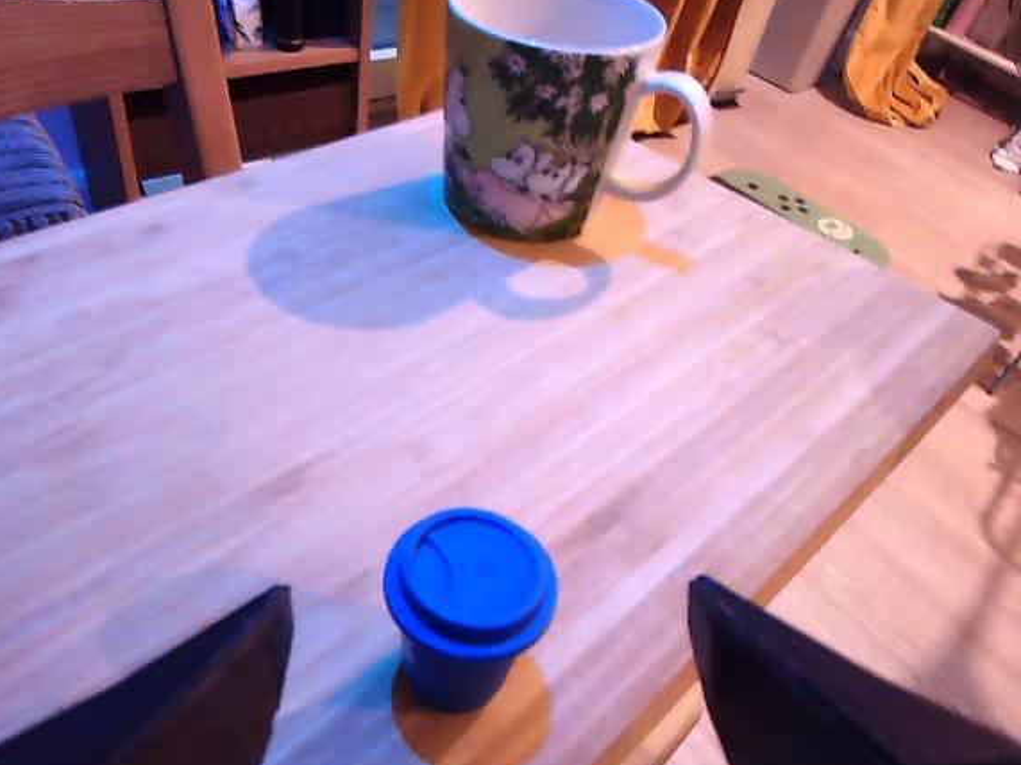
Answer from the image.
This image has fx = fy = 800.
How far from the camera would you say the pale wooden table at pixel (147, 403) is? A rough figure will do.

~0.25 m

How far from the camera would you say the dark blue coffee capsule is? A rough figure will do.

~0.16 m

How far from the camera would you say the white coffee cup is? A rough figure will do.

~0.29 m

Edge to edge, how wide is the dark blue coffee capsule? A rough figure will do.

~0.04 m

